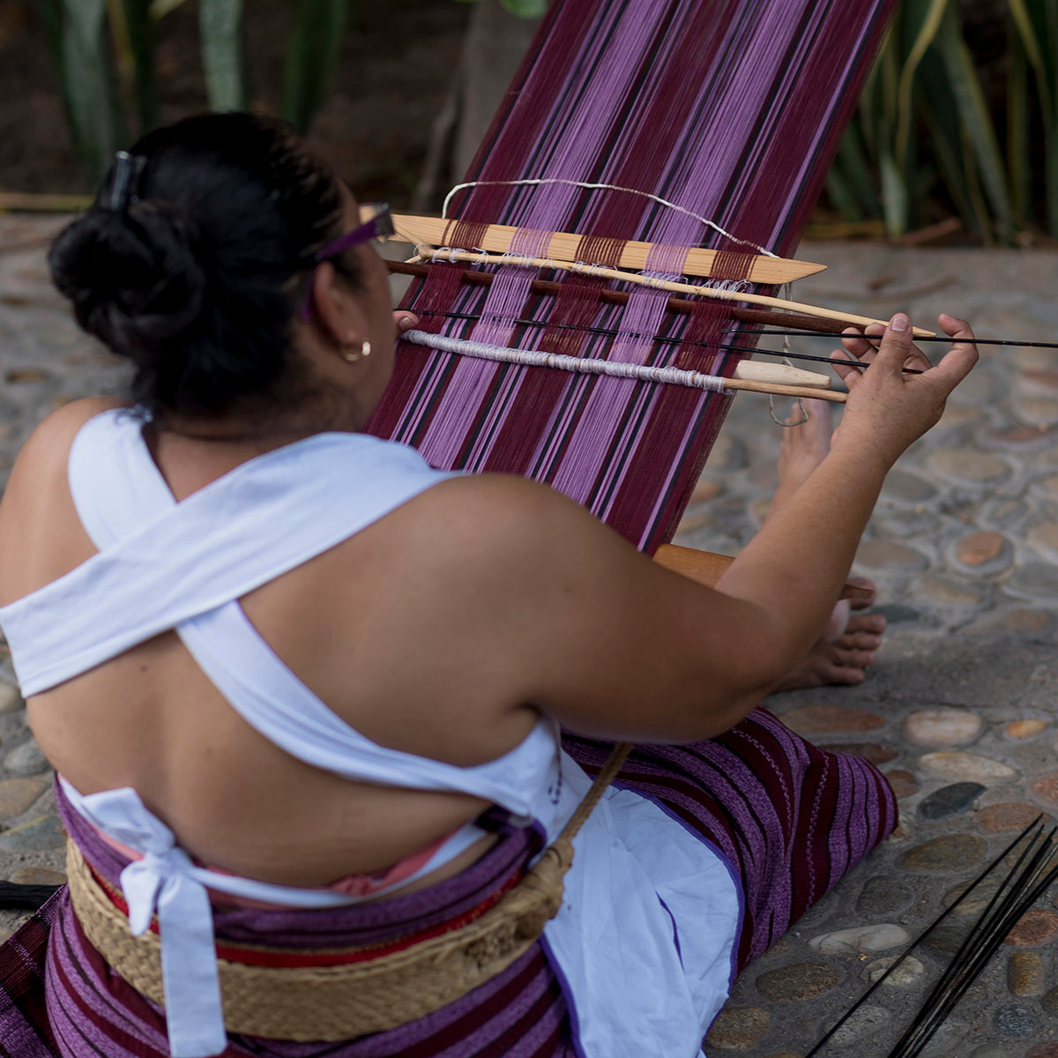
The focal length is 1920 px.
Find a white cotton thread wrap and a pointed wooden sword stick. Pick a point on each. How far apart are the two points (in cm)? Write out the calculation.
White cotton thread wrap: at (568, 361), depth ≈ 209.2 cm
Pointed wooden sword stick: at (674, 305), depth ≈ 210.8 cm
Offset across the image ≈ 13.3 cm
Depth offset = 210.8 - 209.2 = 1.6 cm
Straight-line distance = sqrt(offset across the image^2 + depth offset^2) = sqrt(13.3^2 + 1.6^2) = 13.4 cm
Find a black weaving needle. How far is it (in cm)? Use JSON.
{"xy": [663, 339], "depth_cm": 208.2}
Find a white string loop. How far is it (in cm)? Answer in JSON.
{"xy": [607, 189], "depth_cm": 224.1}
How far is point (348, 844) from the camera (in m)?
1.672
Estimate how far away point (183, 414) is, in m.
1.634
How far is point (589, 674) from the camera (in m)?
1.642
